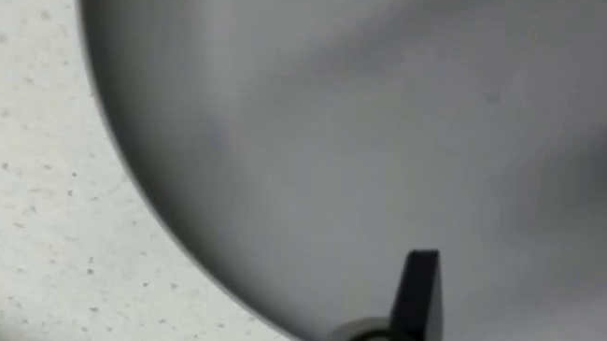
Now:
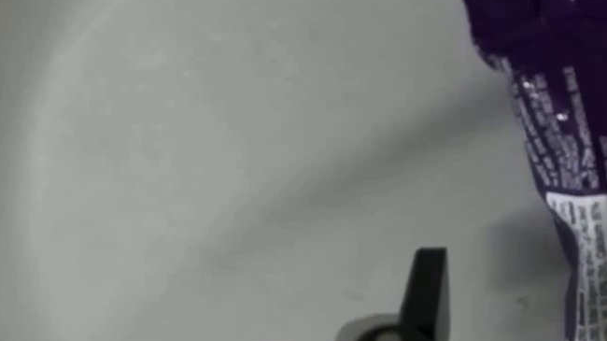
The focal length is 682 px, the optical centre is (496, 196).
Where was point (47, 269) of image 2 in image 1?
[222, 74]
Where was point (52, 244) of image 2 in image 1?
[228, 52]
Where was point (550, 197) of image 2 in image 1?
out of view
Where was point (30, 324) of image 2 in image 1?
[208, 123]
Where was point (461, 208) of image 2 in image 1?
[590, 23]
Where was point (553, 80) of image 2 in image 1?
out of view
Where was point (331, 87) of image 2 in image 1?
out of view
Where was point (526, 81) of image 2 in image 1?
out of view
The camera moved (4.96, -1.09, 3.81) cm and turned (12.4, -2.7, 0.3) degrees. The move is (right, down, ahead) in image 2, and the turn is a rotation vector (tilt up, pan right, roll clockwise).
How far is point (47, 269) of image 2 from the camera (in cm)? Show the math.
Same point in image 1: (222, 74)
Lens distortion: small
Corrected for the turn = (222, 74) rotated by (-12.4, 2.7, -0.3) degrees = (262, 225)
Parallax in x = 262 - 47 = 215 px
Pixels from centre = 262 - 496 = -234 px
Depth = (focal length × move right - pixels from centre × move ahead) / parallax = (682 × 4.96 - (-234) × 3.81) / 215 = (3382.72 - (-891.54)) / 215 = 4274.26 / 215 = 19.9 cm
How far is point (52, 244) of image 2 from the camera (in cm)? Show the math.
Same point in image 1: (228, 52)
Lens distortion: small
Corrected for the turn = (228, 52) rotated by (-12.4, 2.7, -0.3) degrees = (269, 204)
Parallax in x = 269 - 52 = 217 px
Pixels from centre = 269 - 496 = -227 px
Depth = (focal length × move right - pixels from centre × move ahead) / parallax = (682 × 4.96 - (-227) × 3.81) / 217 = (3382.72 - (-864.87)) / 217 = 4247.59 / 217 = 19.6 cm
